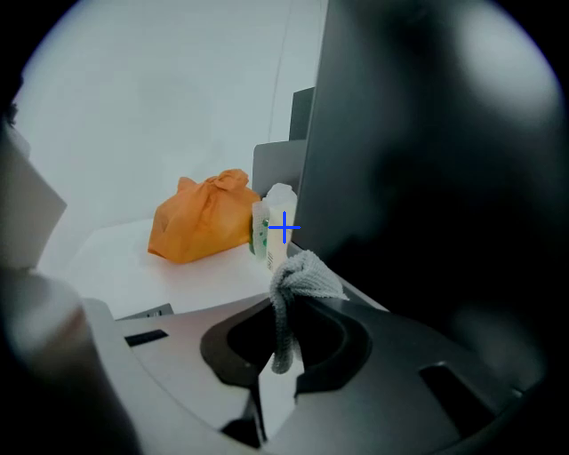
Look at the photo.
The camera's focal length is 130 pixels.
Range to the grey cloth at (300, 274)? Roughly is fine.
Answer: 0.08 meters.
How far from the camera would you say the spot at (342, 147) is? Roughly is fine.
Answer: 0.07 meters.
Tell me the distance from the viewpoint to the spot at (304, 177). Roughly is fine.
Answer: 0.10 meters.
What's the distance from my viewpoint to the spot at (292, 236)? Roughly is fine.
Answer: 0.12 meters.
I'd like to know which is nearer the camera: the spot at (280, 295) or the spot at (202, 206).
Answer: The spot at (280, 295).
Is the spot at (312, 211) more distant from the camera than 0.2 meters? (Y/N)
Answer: N.
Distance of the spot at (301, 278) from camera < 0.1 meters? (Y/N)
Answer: Y.
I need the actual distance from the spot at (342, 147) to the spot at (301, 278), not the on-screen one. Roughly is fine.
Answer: 0.08 meters.
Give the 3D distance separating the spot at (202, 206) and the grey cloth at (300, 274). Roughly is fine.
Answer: 0.26 meters.
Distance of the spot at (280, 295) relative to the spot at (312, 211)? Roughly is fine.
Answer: 0.06 meters.
